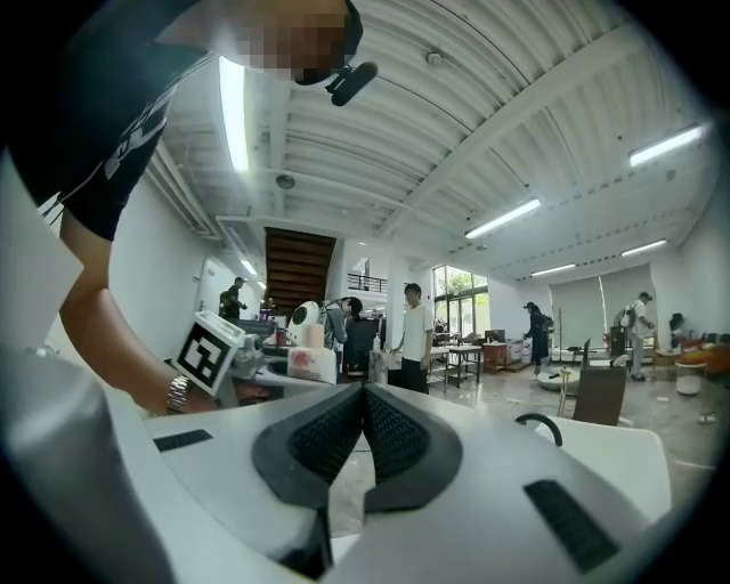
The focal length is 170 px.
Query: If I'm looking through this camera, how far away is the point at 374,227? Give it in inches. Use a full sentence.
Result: The point at 374,227 sits 117.0 inches from the camera.
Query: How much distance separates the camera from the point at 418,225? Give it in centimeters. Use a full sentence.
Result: The depth of the point at 418,225 is 315.0 centimeters.
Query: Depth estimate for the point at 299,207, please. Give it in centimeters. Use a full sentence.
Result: Relative to the camera, the point at 299,207 sits at a depth of 256.3 centimeters.
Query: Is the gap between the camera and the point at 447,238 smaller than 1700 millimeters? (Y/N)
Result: N.
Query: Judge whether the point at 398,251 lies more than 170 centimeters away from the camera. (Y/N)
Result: Y.
